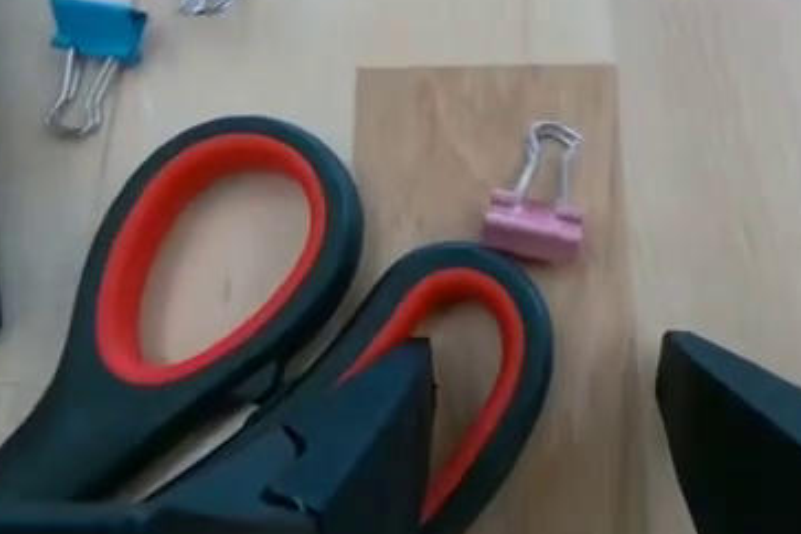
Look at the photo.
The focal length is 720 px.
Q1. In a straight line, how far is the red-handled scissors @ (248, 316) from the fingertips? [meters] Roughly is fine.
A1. ~0.05m

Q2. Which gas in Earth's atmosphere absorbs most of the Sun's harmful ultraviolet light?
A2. Ozone absorbs most of the Sun's harmful ultraviolet light.

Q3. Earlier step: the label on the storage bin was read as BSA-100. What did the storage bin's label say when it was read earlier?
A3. The storage bin's label was read as BSA-100.

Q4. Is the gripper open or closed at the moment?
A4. The gripper is open, with a gap between its two dark fingers.

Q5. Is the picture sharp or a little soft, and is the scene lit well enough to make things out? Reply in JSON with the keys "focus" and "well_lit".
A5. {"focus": "a little soft", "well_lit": true}

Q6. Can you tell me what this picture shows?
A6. A robot gripper's dark fingers are over a pale wooden surface with a pair of black and red scissors and some binder clips.

